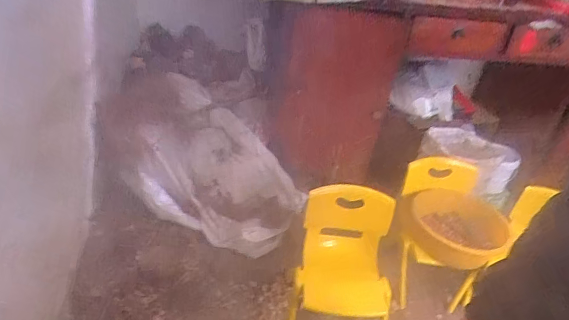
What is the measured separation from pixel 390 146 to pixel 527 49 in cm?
62.8

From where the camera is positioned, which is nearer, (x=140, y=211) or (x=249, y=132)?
(x=140, y=211)

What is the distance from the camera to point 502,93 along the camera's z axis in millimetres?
1524

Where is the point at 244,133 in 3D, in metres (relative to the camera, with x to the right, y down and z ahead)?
(-0.168, -0.112, 1.551)

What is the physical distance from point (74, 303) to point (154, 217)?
356 millimetres

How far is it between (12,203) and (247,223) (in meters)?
0.76

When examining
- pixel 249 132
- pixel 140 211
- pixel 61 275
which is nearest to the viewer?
pixel 61 275

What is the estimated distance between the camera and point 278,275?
4.728ft

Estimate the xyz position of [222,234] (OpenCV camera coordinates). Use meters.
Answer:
(-0.234, 0.281, 1.399)

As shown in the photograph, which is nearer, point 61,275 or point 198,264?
point 61,275

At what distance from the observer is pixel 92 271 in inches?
48.41

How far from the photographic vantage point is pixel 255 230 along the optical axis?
54.65 inches

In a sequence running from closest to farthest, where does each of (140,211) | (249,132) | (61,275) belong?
(61,275), (140,211), (249,132)

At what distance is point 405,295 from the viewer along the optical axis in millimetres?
1413

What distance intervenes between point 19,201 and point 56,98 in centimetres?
32.8

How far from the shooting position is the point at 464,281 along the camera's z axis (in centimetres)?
141.0

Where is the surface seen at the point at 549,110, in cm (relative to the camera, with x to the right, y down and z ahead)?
(109.8, -20.3, 153.3)

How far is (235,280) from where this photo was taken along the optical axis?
138.8 centimetres

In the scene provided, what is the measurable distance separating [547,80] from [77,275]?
188.5 cm

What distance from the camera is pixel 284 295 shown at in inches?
55.44

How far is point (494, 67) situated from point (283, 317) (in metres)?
1.29

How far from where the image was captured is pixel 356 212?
4.019 ft

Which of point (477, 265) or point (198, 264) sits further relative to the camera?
point (198, 264)
